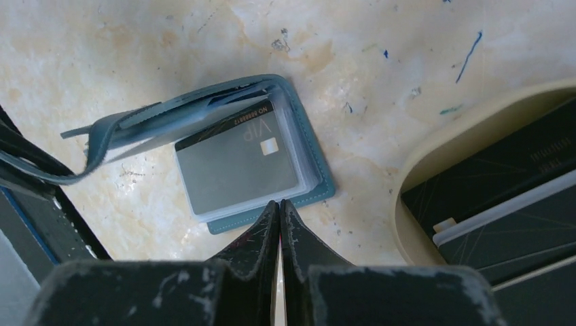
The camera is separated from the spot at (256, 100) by 0.17 metres.
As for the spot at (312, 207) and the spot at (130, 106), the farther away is the spot at (130, 106).
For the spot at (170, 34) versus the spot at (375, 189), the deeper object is the spot at (170, 34).
